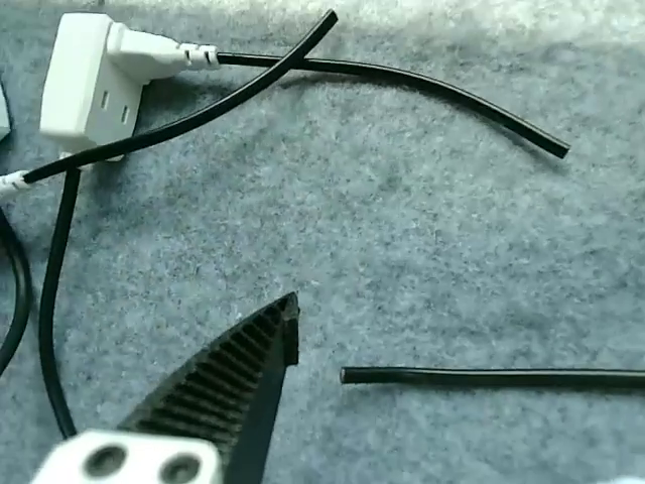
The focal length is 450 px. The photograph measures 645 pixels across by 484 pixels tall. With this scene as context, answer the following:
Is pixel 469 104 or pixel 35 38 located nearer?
pixel 469 104

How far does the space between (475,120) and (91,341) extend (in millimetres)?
162

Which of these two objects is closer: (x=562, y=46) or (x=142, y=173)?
(x=562, y=46)

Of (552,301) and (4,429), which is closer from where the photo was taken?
(552,301)

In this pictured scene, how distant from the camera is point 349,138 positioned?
0.163m

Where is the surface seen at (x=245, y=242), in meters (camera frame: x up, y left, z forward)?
(0.000, 0.028, 0.167)

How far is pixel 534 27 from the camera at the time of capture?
15.5cm

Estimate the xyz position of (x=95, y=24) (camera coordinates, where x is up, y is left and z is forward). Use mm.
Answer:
(78, 82, 164)

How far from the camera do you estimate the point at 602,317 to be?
137 millimetres

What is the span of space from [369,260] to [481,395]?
5.4 centimetres

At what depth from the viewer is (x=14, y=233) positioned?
19.1 centimetres

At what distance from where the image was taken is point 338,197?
16.1 cm

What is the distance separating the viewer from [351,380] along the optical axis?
0.139 meters

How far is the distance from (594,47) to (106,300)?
0.195 m

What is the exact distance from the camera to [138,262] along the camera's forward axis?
0.176 meters

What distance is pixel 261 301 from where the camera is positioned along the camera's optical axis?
0.532ft

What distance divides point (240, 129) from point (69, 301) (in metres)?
0.096
